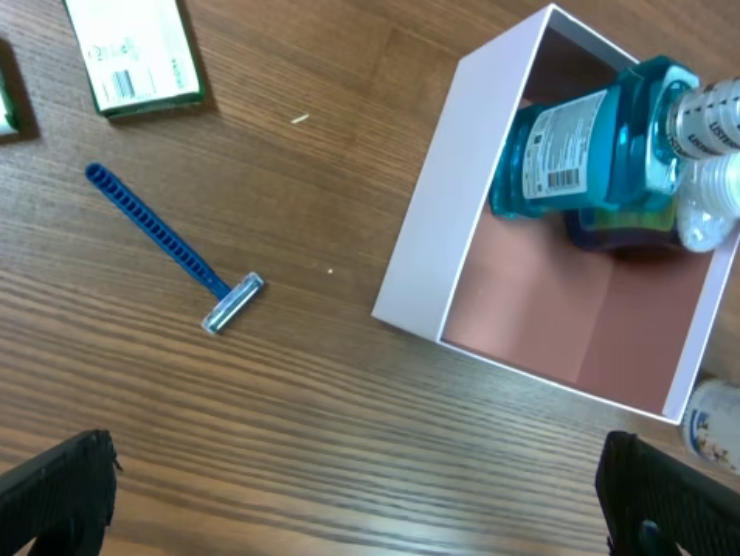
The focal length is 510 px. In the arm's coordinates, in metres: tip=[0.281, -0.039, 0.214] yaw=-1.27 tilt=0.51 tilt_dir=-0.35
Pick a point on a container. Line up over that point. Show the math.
Container: pixel (456, 215)
Going straight down, the gripper lands at: (238, 314)
Offset right in the image ≈ 0.111 m
Offset up in the image ≈ 0.059 m
Image right, in the arm's axes = (cos(yaw), sin(yaw)) = (cos(-1.27), sin(-1.27)) = (0.296, -0.955)
Image up, in the arm's axes = (-sin(yaw), cos(yaw)) = (0.955, 0.296)
Move = offset right × image right + offset up × image up = 0.111 × (0.296, -0.955) + 0.059 × (0.955, 0.296) = (0.089, -0.089) m
Goal = tip + move = (0.281, -0.039) + (0.089, -0.089) = (0.370, -0.128) m
Length of the move = √(0.089² + (-0.089)²) = 0.126 m
Lined up before the move (within 0.02 m)? 0.126 ≥ 0.02, so no
